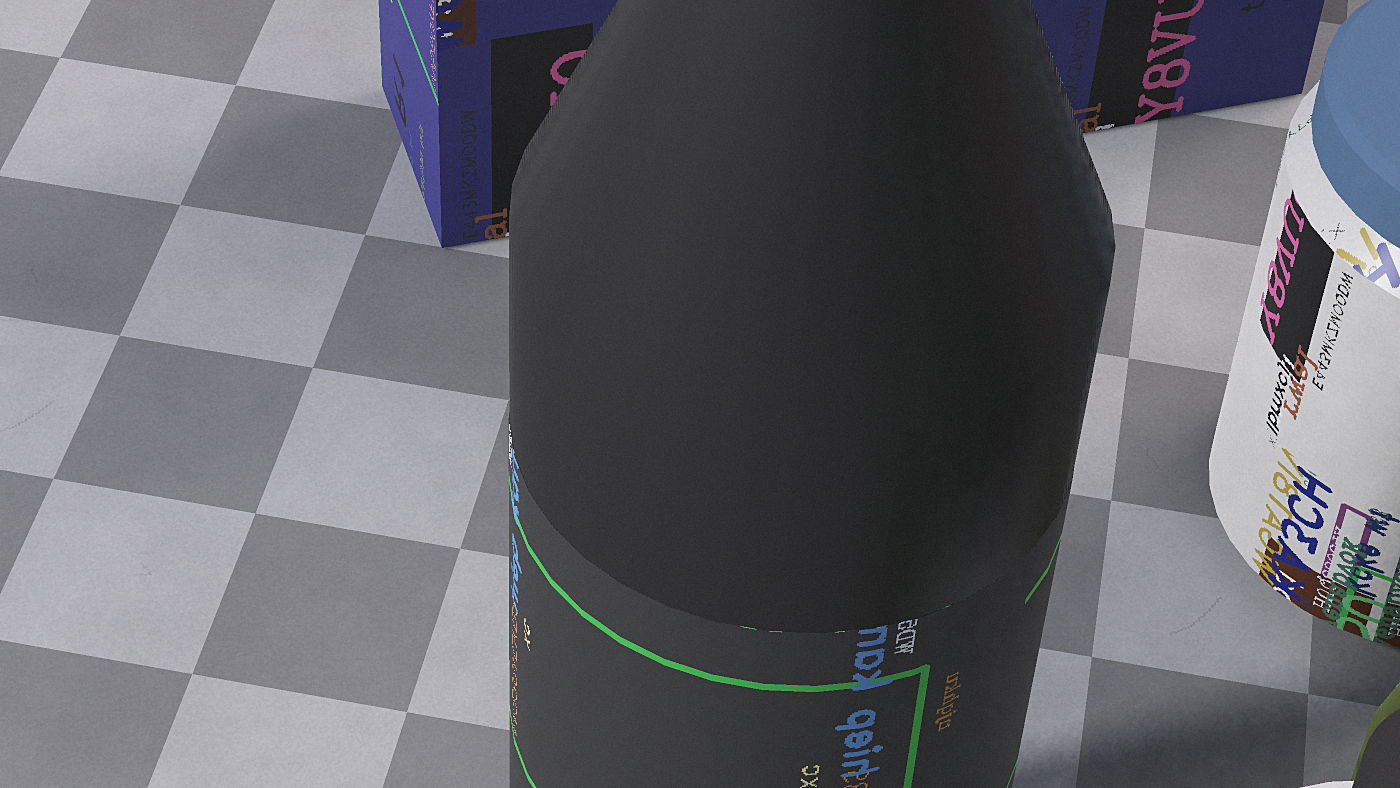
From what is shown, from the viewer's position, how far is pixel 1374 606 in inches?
22.08

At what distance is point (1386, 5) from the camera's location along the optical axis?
1.757 feet

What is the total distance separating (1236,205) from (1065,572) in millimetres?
118

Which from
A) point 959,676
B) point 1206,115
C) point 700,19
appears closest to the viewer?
point 700,19

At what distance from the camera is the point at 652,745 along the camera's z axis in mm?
399

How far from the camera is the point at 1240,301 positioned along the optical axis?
639 millimetres

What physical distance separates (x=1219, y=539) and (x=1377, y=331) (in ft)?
0.274

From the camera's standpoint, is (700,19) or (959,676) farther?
(959,676)

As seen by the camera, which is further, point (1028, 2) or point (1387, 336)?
point (1387, 336)

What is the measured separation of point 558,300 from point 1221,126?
35.0cm

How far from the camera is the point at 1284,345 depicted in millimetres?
544

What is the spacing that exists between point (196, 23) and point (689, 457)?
36.3 cm

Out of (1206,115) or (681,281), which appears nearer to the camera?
(681,281)

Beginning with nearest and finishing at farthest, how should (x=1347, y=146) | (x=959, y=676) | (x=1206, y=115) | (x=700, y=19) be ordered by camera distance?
1. (x=700, y=19)
2. (x=959, y=676)
3. (x=1347, y=146)
4. (x=1206, y=115)

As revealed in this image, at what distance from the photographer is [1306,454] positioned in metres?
0.549

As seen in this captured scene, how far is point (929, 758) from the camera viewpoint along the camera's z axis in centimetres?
40.3

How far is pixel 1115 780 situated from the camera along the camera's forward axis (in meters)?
0.549

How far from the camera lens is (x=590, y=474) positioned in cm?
37.1

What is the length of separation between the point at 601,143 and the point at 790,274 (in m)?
0.029

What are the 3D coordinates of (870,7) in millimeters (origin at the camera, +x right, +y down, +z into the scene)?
(19, -43, 330)

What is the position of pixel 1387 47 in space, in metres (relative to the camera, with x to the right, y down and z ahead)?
(0.121, -0.061, 0.527)

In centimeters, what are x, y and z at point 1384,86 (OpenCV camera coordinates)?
(11.9, -5.3, 52.0)

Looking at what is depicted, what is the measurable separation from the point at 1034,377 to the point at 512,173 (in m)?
0.287
